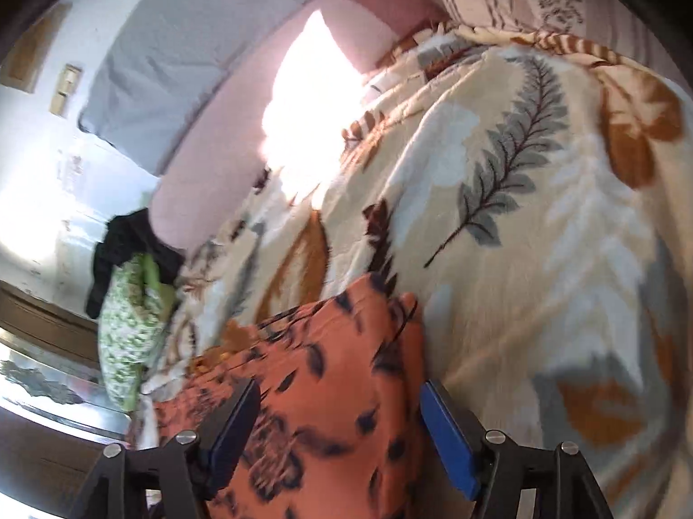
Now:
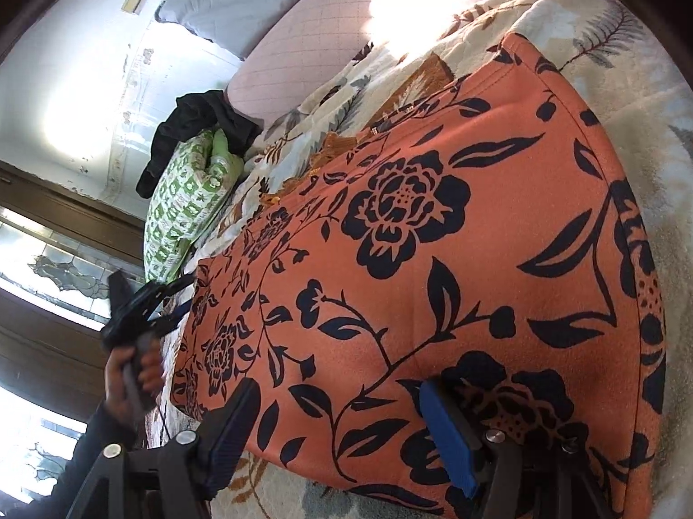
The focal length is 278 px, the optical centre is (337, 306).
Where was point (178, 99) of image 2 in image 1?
[108, 224]
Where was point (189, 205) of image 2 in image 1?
[135, 338]
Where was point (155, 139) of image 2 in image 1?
[94, 260]
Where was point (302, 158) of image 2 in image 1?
[218, 316]
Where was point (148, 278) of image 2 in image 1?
[111, 396]
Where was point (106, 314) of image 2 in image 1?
[77, 419]
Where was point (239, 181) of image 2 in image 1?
[174, 308]
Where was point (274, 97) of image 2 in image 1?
[190, 228]
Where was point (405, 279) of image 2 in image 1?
[278, 512]
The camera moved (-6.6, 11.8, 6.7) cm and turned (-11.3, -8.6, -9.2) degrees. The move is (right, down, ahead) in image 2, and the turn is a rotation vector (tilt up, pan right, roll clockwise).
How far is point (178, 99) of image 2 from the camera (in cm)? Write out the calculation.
In image 1: (108, 224)
Lens distortion: too large to triangulate
Depth ≈ 47.0 cm
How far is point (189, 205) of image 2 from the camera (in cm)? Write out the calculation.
In image 1: (135, 338)
Lens distortion: too large to triangulate
Depth ≈ 53.3 cm
